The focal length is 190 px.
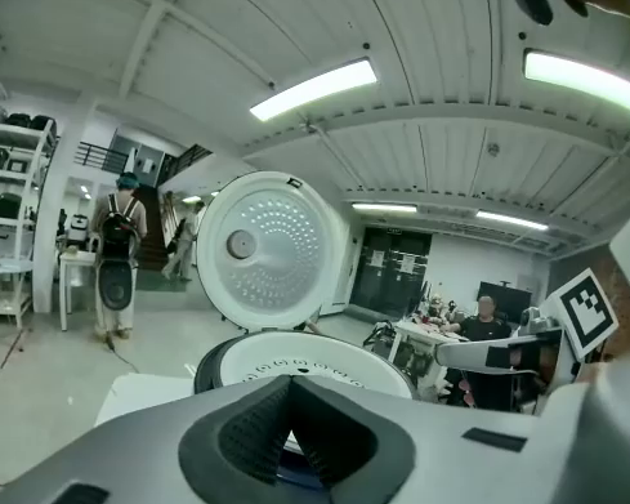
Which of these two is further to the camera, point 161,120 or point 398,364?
point 161,120

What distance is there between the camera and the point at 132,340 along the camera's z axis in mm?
1330

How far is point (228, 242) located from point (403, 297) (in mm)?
4716

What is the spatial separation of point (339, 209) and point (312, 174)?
3.009 feet

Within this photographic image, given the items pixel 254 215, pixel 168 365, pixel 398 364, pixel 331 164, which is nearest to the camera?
pixel 254 215

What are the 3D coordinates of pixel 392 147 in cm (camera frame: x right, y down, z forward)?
(104.3, -140.4, 245.7)

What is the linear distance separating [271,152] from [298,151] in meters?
0.481

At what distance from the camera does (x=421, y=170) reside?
9.089ft

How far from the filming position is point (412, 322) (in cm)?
190.1

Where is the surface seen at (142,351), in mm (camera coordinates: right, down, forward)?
(-1629, 904, 1262)

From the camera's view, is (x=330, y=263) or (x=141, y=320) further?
(x=141, y=320)

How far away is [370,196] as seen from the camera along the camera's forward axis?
12.564 feet

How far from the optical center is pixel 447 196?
3.126 meters

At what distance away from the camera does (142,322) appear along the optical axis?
5.634ft

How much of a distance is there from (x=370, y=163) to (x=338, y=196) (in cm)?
116.5

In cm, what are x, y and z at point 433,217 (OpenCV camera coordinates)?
(244.0, -75.9, 379.7)

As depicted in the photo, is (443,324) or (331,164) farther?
(331,164)

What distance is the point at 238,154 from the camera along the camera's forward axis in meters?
3.032

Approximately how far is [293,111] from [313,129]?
1.605 feet

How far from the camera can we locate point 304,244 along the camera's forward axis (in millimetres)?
361

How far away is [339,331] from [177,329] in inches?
107.64

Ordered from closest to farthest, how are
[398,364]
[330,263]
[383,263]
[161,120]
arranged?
[330,263] → [398,364] → [161,120] → [383,263]

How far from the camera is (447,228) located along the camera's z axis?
4.001 meters
